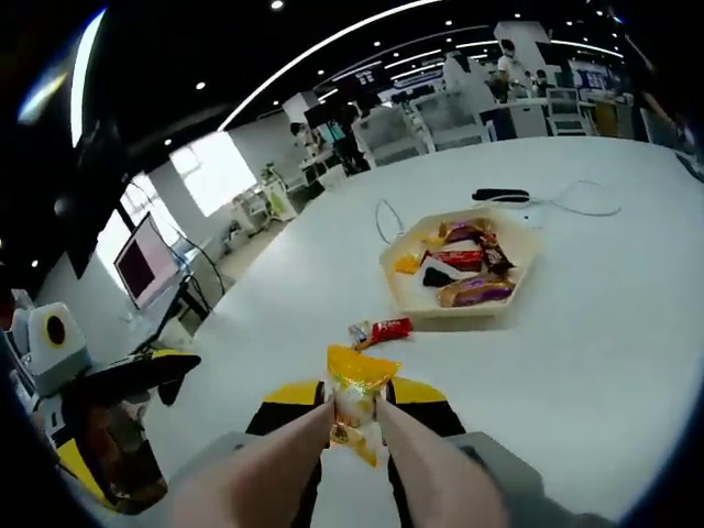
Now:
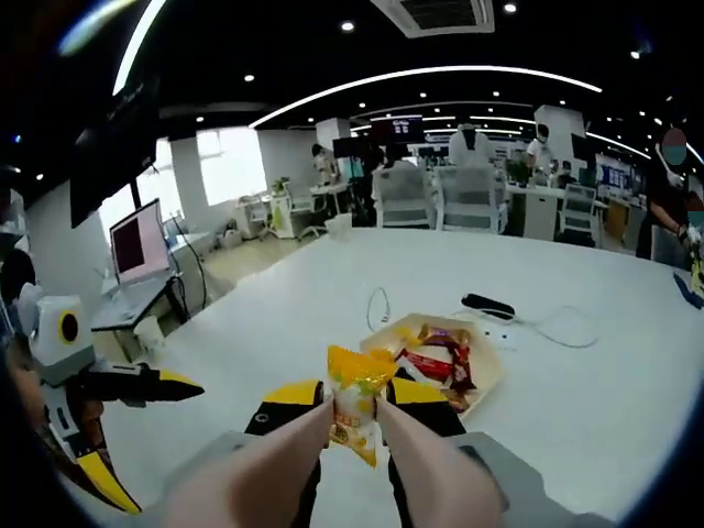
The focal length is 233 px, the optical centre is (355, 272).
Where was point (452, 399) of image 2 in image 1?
[495, 283]
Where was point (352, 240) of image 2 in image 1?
[350, 187]
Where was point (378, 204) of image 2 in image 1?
[367, 154]
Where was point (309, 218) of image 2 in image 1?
[306, 192]
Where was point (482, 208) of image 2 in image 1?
[470, 128]
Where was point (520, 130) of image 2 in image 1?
[485, 52]
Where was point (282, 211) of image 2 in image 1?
[278, 195]
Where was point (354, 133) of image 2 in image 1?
[323, 100]
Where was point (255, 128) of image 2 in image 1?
[225, 129]
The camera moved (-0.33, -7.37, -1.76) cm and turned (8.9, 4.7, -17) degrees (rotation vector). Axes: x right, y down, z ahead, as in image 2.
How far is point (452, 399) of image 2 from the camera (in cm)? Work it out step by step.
Same point in image 1: (495, 283)
Lens distortion: too large to triangulate
Depth by eye: about 24.0 cm
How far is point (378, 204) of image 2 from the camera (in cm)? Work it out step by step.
Same point in image 1: (367, 154)
Lens distortion: too large to triangulate
Depth by eye: about 199.0 cm
